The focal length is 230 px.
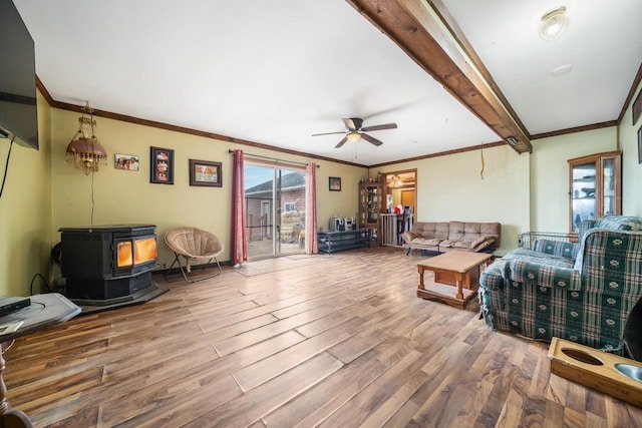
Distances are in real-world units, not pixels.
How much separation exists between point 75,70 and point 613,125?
766 cm

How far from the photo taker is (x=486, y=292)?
2168 millimetres

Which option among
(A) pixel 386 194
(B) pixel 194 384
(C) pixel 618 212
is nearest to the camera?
(B) pixel 194 384

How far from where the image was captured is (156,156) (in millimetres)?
3879

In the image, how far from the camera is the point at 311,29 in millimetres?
1888

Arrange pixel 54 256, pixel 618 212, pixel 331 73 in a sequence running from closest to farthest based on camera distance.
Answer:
pixel 331 73 < pixel 54 256 < pixel 618 212

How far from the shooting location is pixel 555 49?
2127 mm

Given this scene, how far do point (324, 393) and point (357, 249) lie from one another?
17.5ft

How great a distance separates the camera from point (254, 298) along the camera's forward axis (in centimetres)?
290

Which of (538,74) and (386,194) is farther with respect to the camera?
(386,194)

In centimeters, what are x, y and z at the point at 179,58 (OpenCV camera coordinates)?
(-138, -151, 227)

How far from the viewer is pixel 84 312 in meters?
2.41

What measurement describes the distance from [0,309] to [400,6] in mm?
2194

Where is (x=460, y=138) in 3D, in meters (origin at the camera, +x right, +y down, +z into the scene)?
(2.91, -1.56, 4.85)

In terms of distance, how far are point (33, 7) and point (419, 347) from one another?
3.84 metres

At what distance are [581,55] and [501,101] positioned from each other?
0.80m

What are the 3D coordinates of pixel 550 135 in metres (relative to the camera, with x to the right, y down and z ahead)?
(4.48, -1.53, 4.56)

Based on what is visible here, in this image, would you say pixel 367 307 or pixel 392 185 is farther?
pixel 392 185

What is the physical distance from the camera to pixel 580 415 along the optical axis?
122 cm

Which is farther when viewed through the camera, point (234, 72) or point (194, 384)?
point (234, 72)

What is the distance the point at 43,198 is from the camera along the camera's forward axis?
2863mm

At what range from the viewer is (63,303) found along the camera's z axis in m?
1.02

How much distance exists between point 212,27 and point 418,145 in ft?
15.2
